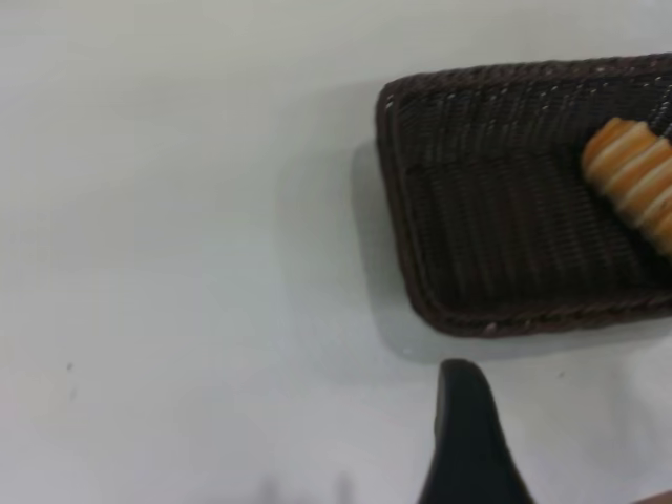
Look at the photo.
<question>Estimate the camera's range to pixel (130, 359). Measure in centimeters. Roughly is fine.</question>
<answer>48</answer>
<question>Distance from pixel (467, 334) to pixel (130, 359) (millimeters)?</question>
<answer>250</answer>
